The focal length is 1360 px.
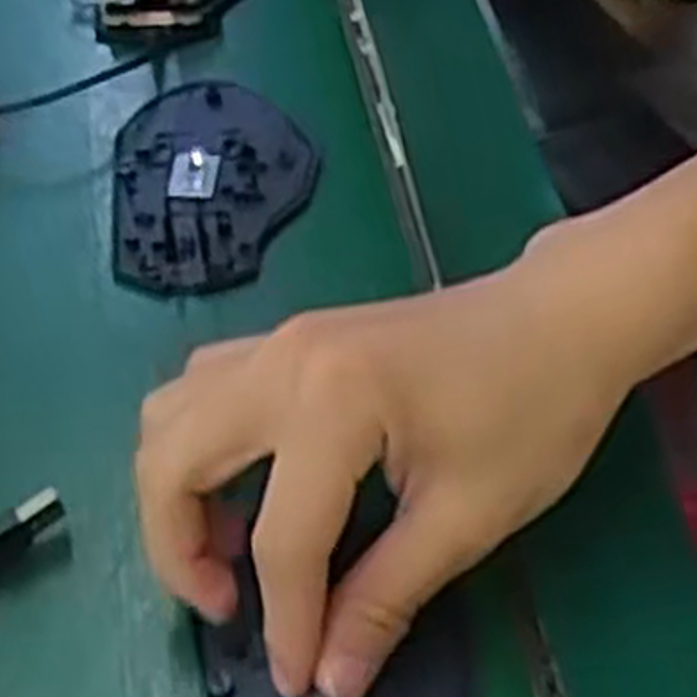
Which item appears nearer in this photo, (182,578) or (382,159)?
(182,578)

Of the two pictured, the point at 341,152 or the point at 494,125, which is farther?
the point at 494,125

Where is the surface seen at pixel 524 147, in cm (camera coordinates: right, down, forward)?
(10.5, -12.0, 81.4)

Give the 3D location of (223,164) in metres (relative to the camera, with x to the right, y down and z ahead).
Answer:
(-0.047, -0.069, 0.510)

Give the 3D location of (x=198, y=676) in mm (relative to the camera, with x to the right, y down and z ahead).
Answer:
(-40, 88, 365)

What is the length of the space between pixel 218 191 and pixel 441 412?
0.189 metres

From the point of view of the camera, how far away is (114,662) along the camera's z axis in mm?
372

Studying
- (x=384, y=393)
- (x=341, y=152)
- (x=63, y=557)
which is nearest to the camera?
(x=384, y=393)

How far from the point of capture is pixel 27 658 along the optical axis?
37.5cm

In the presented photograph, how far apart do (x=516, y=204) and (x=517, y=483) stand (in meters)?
0.520

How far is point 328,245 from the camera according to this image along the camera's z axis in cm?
48.8

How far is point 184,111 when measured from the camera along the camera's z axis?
53.4 centimetres

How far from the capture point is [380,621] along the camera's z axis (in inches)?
13.83

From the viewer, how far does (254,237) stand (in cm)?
48.2

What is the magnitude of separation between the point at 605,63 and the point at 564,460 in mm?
512

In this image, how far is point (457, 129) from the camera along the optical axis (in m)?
0.786

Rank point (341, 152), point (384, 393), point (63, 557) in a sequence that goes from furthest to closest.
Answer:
point (341, 152) → point (63, 557) → point (384, 393)

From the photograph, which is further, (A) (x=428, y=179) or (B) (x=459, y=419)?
(A) (x=428, y=179)

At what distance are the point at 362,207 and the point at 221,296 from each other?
0.068 m

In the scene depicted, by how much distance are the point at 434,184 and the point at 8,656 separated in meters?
0.508

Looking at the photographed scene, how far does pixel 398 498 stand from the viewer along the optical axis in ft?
1.186

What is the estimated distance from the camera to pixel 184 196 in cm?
49.9

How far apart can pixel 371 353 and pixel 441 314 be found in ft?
0.077
